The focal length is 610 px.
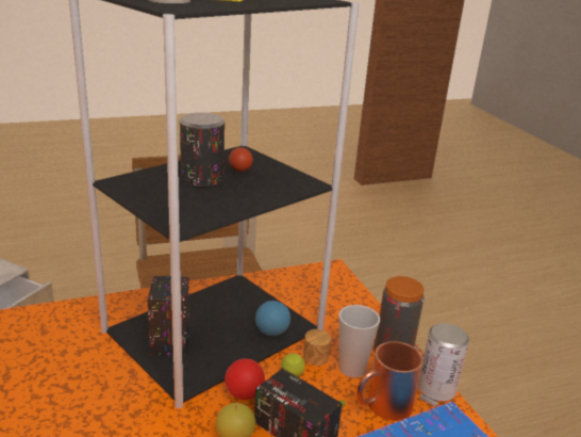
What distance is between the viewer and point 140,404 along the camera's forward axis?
39.09 inches

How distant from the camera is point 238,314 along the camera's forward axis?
1223mm

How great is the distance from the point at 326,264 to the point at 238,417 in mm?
337

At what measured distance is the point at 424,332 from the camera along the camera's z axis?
273.0 cm

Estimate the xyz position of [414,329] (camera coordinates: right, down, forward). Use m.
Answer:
(0.222, 0.199, 1.094)

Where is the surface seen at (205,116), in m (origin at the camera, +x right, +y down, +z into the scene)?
(-0.141, -0.168, 1.016)

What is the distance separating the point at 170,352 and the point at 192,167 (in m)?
0.338

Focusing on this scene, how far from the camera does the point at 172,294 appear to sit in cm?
89.4

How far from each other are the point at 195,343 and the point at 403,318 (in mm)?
386

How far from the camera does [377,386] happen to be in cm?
98.8

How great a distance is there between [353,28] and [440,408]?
0.621 meters

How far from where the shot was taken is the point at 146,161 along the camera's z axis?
2.093 m

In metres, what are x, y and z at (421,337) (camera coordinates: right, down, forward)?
(0.579, 0.524, 2.693)

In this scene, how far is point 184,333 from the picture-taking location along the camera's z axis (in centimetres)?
107.5

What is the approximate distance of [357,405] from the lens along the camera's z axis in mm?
1024

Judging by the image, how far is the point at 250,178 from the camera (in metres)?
1.076
